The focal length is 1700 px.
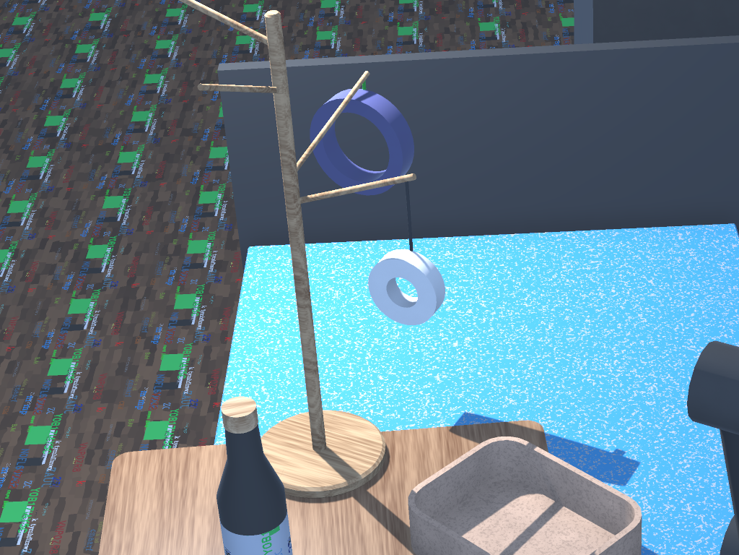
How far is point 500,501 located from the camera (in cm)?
167.0

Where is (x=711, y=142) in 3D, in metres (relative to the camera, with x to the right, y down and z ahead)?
(0.409, -0.161, 2.039)

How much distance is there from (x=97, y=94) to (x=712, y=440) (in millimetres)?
3326

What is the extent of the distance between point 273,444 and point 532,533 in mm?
295

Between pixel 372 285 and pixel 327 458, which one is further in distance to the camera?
pixel 327 458

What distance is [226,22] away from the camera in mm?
1523

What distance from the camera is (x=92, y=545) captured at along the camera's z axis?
3.121 metres

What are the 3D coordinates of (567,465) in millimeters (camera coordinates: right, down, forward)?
(189, 180, 1630)

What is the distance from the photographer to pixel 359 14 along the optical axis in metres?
5.142

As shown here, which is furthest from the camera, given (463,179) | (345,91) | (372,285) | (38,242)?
(38,242)

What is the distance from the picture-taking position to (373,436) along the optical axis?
1.755 m

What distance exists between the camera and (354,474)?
1704 mm

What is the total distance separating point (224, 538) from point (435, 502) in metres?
0.238

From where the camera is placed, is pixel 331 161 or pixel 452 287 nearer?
pixel 331 161

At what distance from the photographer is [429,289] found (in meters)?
1.543

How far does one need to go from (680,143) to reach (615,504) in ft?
1.965

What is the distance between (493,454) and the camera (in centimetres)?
167.8

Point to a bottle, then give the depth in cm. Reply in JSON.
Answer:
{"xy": [250, 488], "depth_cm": 146.2}
